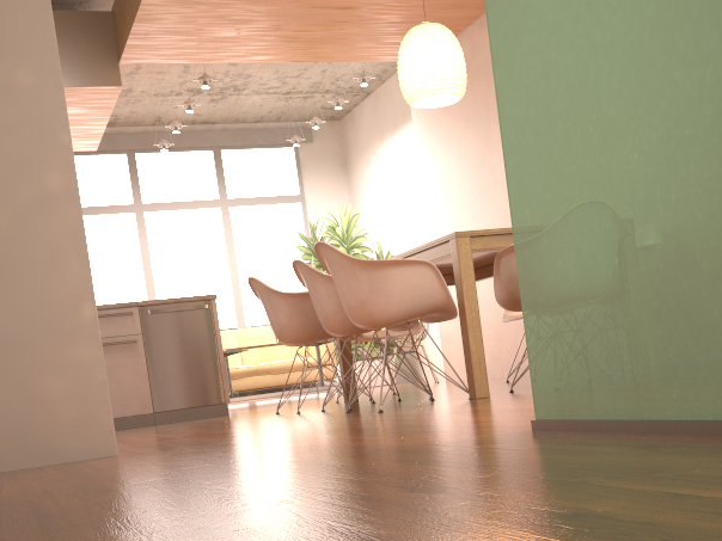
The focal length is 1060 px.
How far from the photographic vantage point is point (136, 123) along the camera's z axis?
12973 mm

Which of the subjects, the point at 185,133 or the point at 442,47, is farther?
the point at 185,133

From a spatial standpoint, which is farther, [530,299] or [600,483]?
[530,299]

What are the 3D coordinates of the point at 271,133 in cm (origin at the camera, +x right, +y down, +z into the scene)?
(-108, -167, 1358)

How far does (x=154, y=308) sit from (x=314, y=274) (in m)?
2.29

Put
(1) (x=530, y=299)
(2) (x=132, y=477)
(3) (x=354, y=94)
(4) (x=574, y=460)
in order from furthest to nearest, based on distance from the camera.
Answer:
(3) (x=354, y=94) > (2) (x=132, y=477) > (1) (x=530, y=299) > (4) (x=574, y=460)

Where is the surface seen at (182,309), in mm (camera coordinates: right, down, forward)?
(-1289, 295, 7807)

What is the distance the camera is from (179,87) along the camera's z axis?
11701 millimetres

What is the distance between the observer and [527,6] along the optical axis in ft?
8.39

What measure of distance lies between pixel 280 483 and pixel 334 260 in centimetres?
310

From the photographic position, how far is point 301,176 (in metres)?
13.7

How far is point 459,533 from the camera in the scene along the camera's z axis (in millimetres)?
1240

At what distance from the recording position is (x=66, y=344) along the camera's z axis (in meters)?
4.16

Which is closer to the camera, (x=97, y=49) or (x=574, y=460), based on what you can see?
(x=574, y=460)

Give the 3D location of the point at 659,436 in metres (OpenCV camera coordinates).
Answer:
(0.61, 0.33, 2.09)

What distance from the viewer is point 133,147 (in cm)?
1301

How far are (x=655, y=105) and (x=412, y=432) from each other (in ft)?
4.68

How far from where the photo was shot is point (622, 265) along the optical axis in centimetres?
225

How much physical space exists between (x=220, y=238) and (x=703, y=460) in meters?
11.9

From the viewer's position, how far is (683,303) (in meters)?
2.05

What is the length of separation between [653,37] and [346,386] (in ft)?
16.5

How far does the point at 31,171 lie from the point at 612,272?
2646 mm

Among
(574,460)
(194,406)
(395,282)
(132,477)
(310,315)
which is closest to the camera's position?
(574,460)
